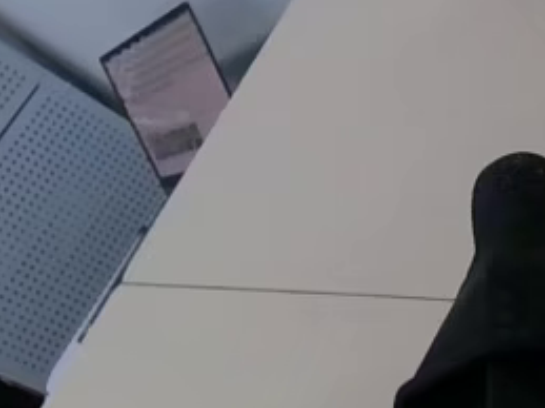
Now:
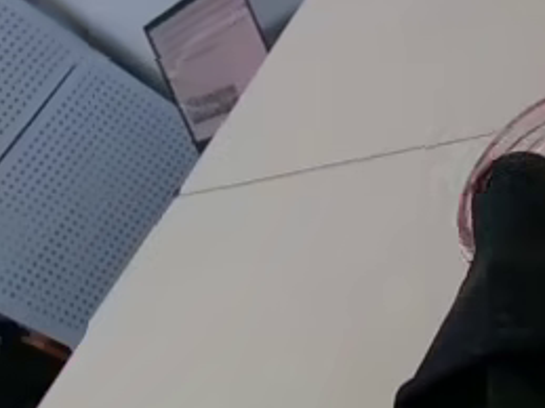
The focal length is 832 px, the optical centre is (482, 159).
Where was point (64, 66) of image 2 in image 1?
[21, 92]
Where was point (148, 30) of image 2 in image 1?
[104, 61]
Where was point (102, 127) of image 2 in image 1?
[64, 155]
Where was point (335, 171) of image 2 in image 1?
[277, 300]
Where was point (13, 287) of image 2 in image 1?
out of view
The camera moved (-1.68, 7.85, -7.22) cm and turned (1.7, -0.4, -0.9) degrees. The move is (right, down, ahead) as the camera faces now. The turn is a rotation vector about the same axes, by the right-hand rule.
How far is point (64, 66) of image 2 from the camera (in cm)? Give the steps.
In image 1: (21, 92)
Lens distortion: too large to triangulate
Depth by eye ~ 138.8 cm
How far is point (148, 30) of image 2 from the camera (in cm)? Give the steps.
In image 1: (104, 61)
Lens distortion: small
Without the rotation = (104, 61) rotated by (-1.7, 0.4, 0.9) degrees = (114, 80)
Disparity in y = 80 - 30 = 50 px
Pixels from centre = 80 - 159 = -79 px
Depth = (focal length * move down - pixels from centre * move ahead) / disparity = (832 * 7.85 - (-79) * (-7.22)) / 50 = (6531.2 - 570.38) / 50 = 5960.82 / 50 = 119.2 cm
